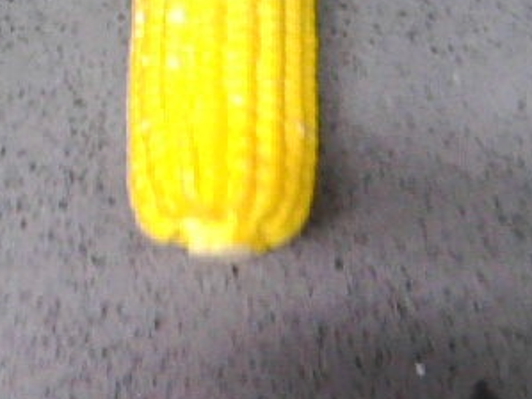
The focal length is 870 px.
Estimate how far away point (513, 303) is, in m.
0.258
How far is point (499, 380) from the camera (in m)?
0.253
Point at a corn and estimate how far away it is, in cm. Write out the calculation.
Position in the image: (221, 36)
Edge pixels: (130, 46), (317, 46)
Size in the image = 317 - 130 = 187 px
True size: about 5.0 cm
Depth = focal length * true size / size in the image = 870 * 5.0 / 187 = 23.3 cm
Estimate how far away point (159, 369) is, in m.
0.252
